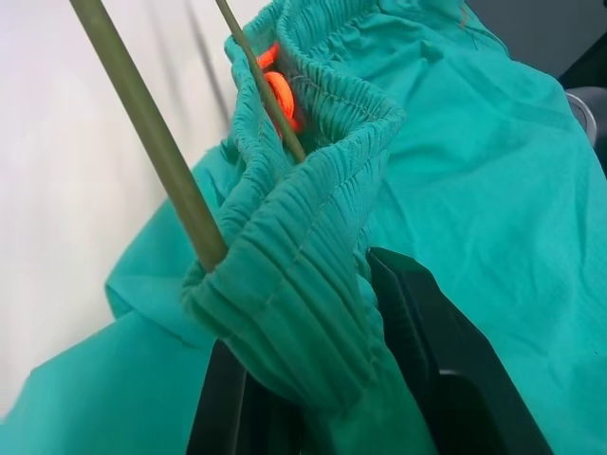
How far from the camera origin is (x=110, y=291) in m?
0.146

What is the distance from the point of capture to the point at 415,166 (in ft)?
0.434

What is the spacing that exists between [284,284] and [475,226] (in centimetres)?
8.3

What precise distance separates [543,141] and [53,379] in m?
0.192

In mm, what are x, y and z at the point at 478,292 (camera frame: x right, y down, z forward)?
(48, 18, 103)

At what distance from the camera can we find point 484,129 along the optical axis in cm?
14.5

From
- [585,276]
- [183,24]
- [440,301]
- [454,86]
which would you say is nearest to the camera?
[440,301]

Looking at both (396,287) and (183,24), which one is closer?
(396,287)

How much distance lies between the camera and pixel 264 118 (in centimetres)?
10.6

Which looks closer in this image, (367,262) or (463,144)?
(367,262)

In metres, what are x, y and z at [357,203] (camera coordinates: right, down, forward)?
(0.010, -0.005, 0.074)

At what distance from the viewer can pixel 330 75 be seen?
0.107 metres

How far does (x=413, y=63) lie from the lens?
0.528 ft

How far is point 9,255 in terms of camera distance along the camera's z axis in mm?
169

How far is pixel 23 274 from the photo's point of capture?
0.163 meters

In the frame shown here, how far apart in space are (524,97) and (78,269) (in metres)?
0.203

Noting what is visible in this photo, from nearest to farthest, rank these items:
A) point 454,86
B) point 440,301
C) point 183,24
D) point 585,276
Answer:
point 440,301, point 585,276, point 454,86, point 183,24

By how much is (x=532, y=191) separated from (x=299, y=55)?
0.294ft

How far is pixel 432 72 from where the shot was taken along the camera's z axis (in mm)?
159

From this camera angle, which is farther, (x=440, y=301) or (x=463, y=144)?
(x=463, y=144)

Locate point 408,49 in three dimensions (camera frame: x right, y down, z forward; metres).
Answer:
(0.045, -0.078, 0.162)

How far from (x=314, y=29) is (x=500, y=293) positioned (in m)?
0.120

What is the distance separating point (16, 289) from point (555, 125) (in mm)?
234
